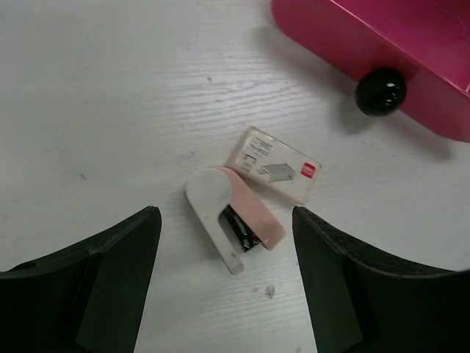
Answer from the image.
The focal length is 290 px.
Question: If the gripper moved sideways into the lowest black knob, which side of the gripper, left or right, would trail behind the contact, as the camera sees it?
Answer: left

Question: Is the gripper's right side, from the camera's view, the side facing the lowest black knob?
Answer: yes

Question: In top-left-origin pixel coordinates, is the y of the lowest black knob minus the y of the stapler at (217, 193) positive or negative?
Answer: negative

